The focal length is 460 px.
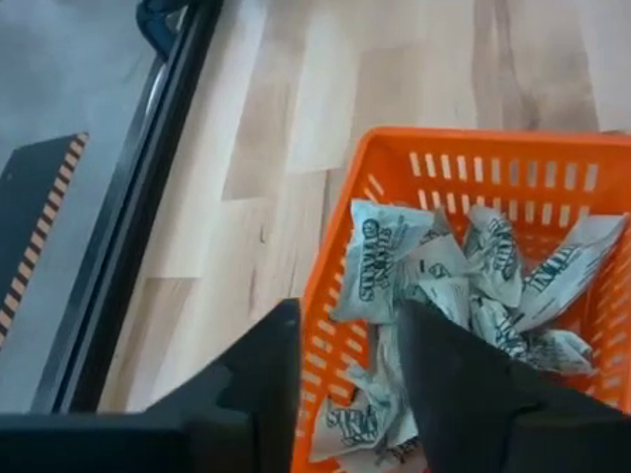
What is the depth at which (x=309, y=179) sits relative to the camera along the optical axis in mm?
282

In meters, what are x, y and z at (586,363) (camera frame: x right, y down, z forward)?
(0.094, 0.044, 0.160)

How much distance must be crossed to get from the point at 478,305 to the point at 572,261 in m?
0.039

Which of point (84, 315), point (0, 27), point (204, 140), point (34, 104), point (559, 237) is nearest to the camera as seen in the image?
point (559, 237)

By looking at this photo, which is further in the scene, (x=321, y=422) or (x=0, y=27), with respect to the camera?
(x=0, y=27)

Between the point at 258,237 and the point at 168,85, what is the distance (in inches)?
6.51

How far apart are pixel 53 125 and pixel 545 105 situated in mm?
2378

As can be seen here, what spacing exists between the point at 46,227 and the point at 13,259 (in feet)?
0.553

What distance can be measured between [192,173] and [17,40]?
318.3 cm

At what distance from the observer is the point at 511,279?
7.33 inches

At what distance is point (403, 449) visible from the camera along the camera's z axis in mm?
177

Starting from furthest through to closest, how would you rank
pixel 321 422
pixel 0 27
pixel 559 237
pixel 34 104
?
pixel 0 27 → pixel 34 104 → pixel 559 237 → pixel 321 422

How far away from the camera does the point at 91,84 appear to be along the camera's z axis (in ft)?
7.134

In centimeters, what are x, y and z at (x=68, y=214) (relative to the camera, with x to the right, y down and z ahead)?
(-96.7, -8.6, 177.8)

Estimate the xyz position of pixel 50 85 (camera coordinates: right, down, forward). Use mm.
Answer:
(-1366, -778, 2332)

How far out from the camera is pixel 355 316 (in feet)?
0.617

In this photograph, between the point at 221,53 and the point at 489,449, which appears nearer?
the point at 489,449

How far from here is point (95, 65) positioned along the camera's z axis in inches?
88.35

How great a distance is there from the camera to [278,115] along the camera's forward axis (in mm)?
319

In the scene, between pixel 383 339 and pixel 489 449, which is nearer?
pixel 489 449

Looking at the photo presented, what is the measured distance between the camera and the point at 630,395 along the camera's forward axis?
5.03 inches

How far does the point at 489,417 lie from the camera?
0.062 meters

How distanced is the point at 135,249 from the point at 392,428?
208 millimetres
